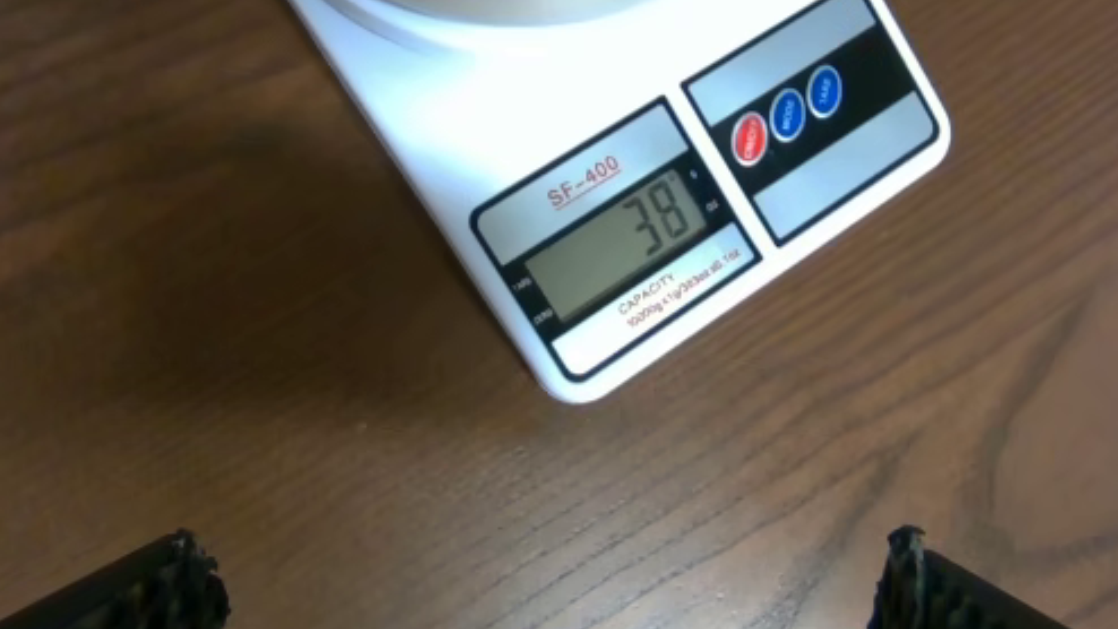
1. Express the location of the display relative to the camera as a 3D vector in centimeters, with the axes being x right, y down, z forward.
(2.1, -2.6, 20.6)
